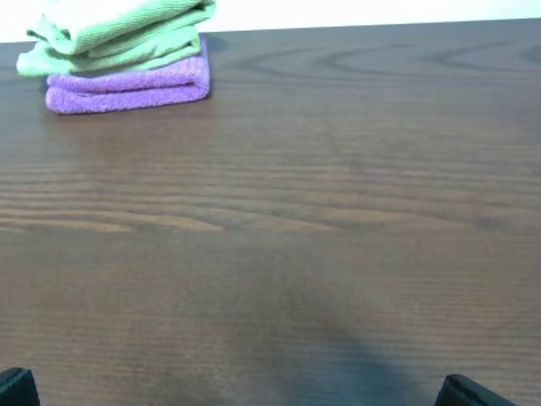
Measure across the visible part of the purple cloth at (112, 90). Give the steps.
Actual size ~ 15.4 cm
Edge pixels: (48, 106), (209, 67)
Size in the image = sqrt((209 - 48)**2 + (106 - 67)**2) = 166 px
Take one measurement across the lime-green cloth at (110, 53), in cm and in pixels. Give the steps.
Actual size ~ 17.5 cm
Edge pixels: (17, 63), (198, 45)
Size in the image = sqrt((198 - 17)**2 + (63 - 45)**2) = 182 px
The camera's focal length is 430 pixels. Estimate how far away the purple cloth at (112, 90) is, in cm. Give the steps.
Distance from the camera = focal length * actual size / size in the image = 430 * 15.4 / 166 = 39.9 cm
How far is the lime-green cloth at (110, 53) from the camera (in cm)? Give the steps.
Distance from the camera = focal length * actual size / size in the image = 430 * 17.5 / 182 = 41.3 cm
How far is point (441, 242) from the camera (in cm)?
26.6
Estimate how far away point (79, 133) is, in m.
0.387
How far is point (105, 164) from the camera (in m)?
0.350
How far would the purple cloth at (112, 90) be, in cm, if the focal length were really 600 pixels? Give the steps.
Distance from the camera = focal length * actual size / size in the image = 600 * 15.4 / 166 = 55.7 cm
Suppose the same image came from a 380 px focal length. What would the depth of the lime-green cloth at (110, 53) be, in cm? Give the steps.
Distance from the camera = focal length * actual size / size in the image = 380 * 17.5 / 182 = 36.5 cm
